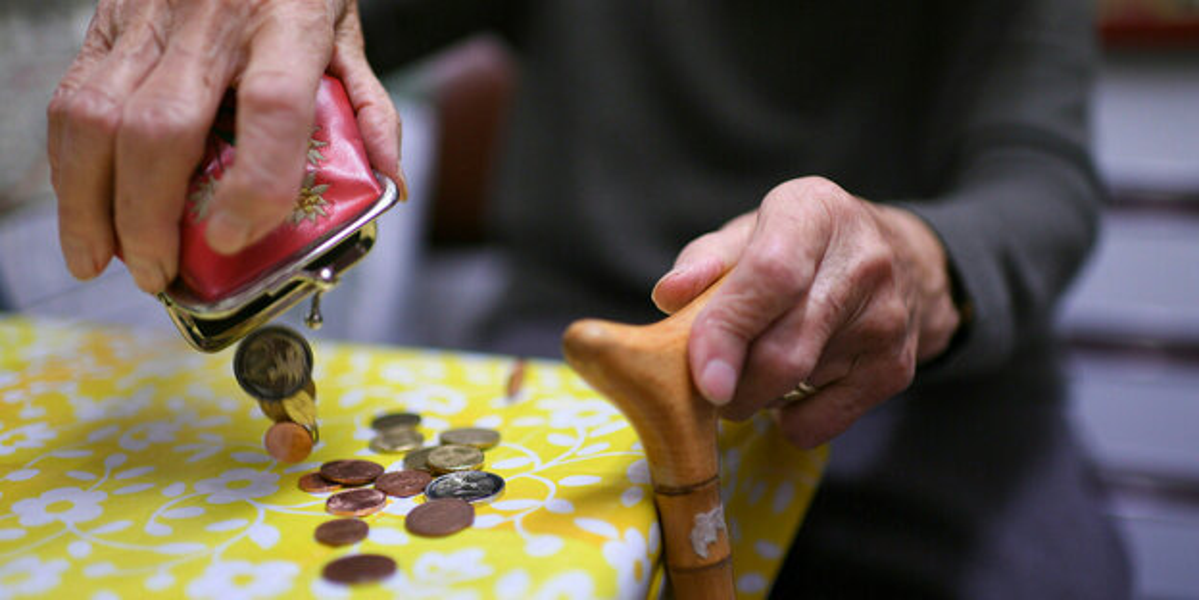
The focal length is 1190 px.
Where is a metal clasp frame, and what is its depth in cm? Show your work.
Pixel: (277, 285)
Edges: (183, 337), (394, 202)
Span in the image = √((394 - 183)² + (337 - 202)²) = 250 px
True span ≈ 7.5 cm
Depth = focal length · true span / span in the image = 1190 · 7.5 / 250 = 35.7 cm
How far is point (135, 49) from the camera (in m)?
0.361
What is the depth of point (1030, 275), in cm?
50.0
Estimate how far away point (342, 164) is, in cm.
35.8
